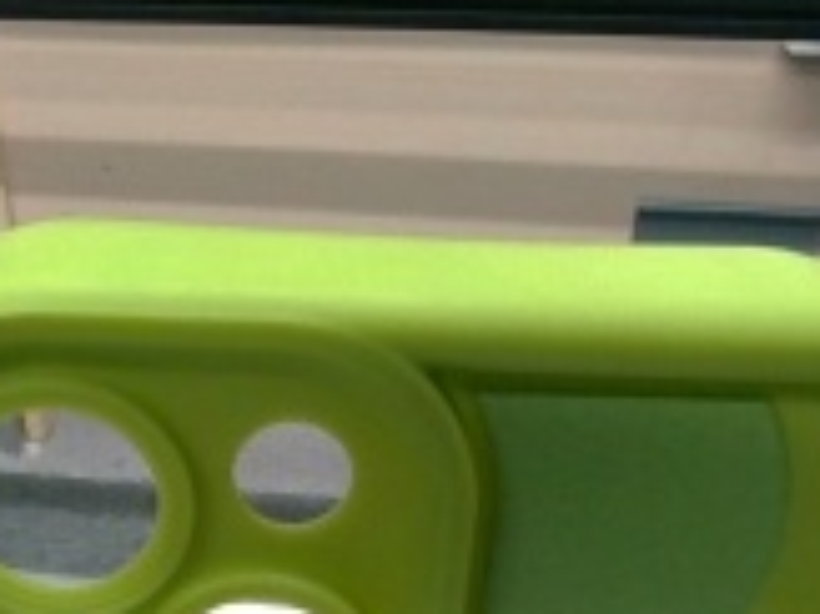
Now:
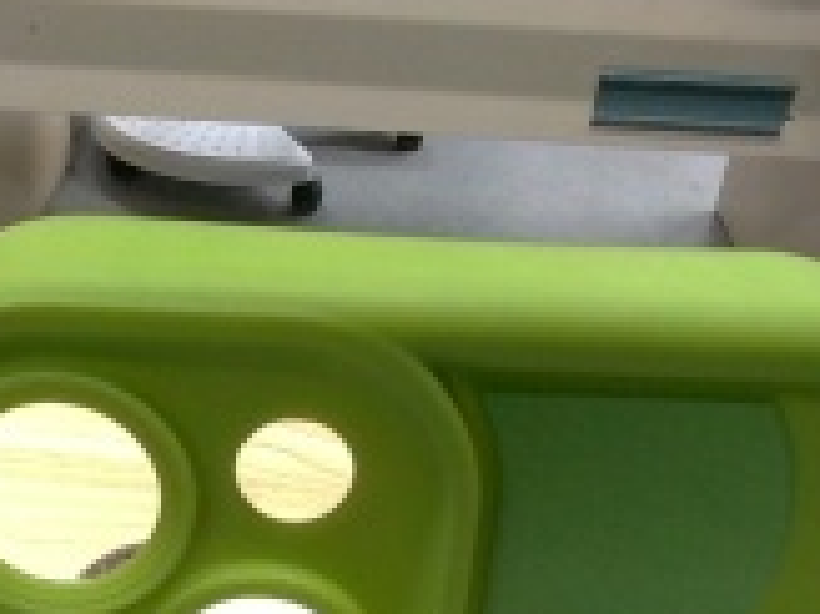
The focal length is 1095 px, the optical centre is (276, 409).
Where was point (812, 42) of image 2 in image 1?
out of view
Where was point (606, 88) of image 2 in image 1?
[645, 217]
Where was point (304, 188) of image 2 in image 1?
hidden
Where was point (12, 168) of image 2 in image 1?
hidden
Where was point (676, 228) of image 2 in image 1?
hidden
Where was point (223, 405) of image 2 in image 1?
on the gripper
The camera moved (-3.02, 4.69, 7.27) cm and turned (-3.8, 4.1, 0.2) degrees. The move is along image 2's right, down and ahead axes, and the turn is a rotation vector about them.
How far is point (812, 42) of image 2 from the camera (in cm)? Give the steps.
In image 1: out of view, so can't triangulate
Depth ≈ 116.2 cm
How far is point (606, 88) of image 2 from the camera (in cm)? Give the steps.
In image 1: (645, 217)
Lens distortion: small
Without the rotation = (645, 217) rotated by (3.8, -4.1, -0.2) degrees = (563, 145)
Disparity in y = 145 - 88 = 57 px
Pixels from centre = 145 - 409 = -264 px
Depth = (focal length × move down - pixels from centre × move ahead) / disparity = (1095 × 4.69 - (-264) × 7.27) / 57 = (5135.55 - (-1919.28)) / 57 = 7054.83 / 57 = 123.8 cm
